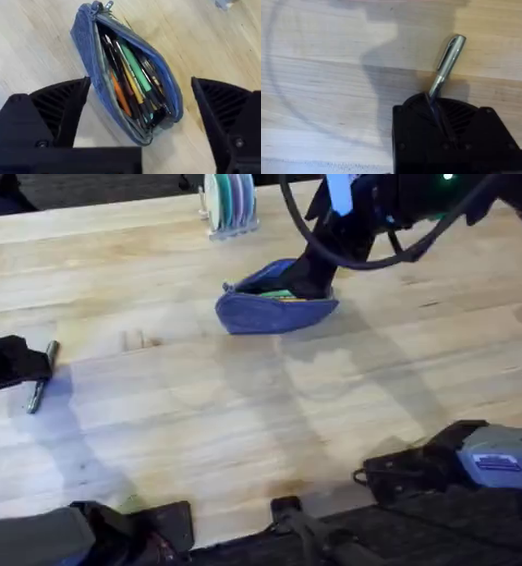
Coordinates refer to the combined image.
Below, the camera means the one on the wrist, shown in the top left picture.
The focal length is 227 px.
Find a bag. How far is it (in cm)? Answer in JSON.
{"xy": [93, 48], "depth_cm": 31.7}
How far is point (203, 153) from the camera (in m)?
0.416
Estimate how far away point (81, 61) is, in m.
0.385
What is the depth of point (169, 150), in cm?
40.4
